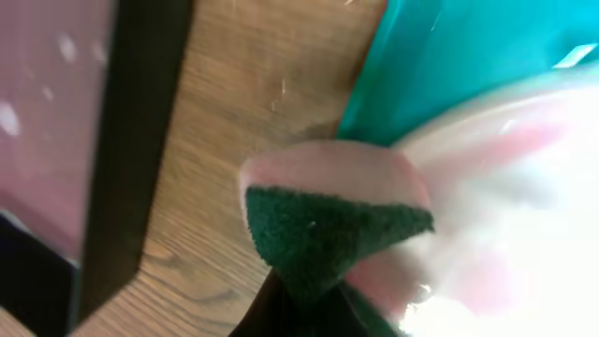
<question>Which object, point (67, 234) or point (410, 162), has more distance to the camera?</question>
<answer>Given point (67, 234) and point (410, 162), the farther one from the lens is point (67, 234).</answer>
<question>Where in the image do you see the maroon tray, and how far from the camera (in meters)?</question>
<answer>(47, 112), 0.183 metres</answer>
